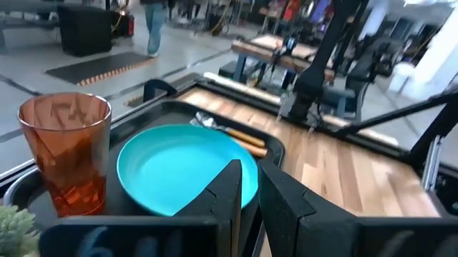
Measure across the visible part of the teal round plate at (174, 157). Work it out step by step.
Actual span ≈ 24.8 cm
Opposite edges: (118, 176), (254, 160)
Span in the image = √((254 - 118)² + (176 - 160)²) = 137 px
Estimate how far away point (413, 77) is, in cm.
441.4
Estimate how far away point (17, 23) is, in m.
3.206
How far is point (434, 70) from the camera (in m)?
4.210
